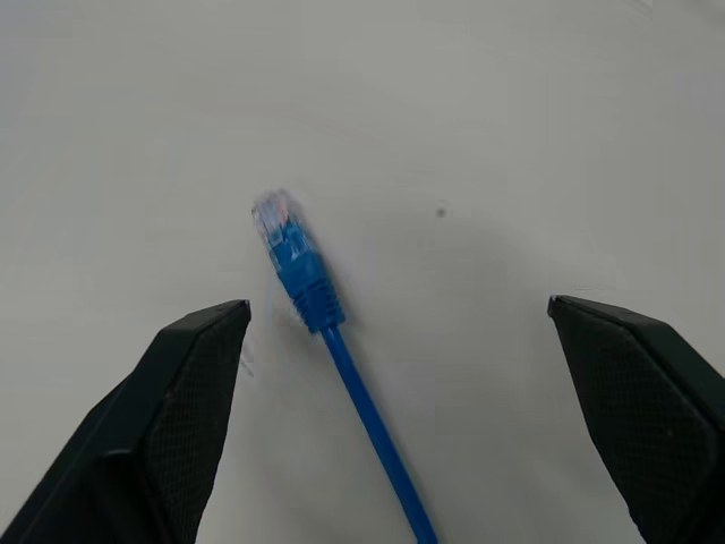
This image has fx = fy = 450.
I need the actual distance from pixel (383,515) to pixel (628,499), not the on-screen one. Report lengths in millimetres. 57
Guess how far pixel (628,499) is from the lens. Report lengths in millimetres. 73
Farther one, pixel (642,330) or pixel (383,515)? pixel (383,515)
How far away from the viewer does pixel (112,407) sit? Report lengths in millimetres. 61
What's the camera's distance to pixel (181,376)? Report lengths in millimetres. 66
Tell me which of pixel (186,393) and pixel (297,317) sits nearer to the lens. pixel (186,393)
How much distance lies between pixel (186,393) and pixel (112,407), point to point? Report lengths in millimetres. 10
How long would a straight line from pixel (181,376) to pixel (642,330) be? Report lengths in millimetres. 73
